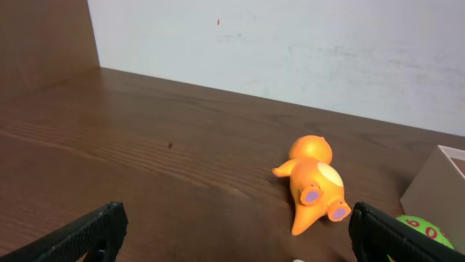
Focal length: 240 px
Determine the left-right offset of the orange rubber animal from the fingertips. right: 3.7 in
How far away along the pointing direction is the orange rubber animal from the gripper fingertips? 5.6 in
